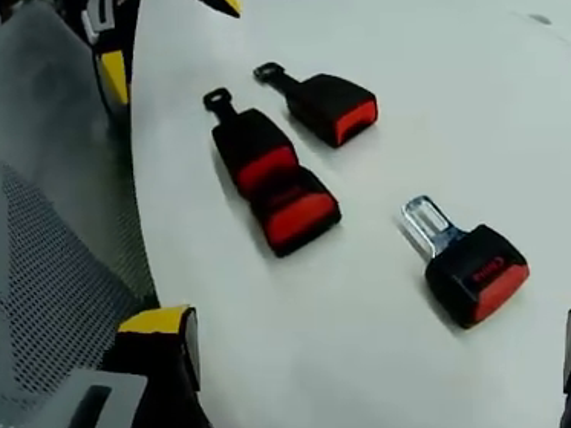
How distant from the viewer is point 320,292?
19.7cm

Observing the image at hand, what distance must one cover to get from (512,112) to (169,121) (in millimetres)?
361

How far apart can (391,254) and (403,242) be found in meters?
0.01

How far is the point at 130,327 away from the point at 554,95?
0.43 meters

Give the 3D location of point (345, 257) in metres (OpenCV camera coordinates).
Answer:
(0.038, 0.029, 0.208)

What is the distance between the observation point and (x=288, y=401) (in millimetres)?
164

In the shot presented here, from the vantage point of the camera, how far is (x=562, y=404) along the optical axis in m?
0.12

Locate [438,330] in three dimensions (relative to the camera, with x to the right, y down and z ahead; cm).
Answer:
(8.5, 7.1, 16.7)

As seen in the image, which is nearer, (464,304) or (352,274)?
(464,304)

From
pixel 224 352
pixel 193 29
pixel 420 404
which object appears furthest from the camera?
pixel 193 29

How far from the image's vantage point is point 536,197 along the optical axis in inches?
7.78

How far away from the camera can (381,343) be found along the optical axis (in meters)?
0.17

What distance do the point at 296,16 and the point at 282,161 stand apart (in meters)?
0.34

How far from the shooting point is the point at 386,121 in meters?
0.27

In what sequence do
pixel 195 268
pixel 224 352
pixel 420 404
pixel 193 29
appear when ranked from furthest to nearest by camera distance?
pixel 193 29 → pixel 195 268 → pixel 224 352 → pixel 420 404

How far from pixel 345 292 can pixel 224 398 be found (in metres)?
0.10

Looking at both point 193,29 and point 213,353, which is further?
point 193,29

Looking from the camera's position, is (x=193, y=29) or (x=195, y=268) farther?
(x=193, y=29)

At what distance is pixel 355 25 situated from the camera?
398 millimetres

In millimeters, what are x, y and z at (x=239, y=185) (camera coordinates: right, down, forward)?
(-34, -20, 234)

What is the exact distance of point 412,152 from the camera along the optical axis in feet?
0.81

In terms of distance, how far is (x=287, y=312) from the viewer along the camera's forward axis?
0.20 meters

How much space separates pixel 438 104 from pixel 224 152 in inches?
8.05
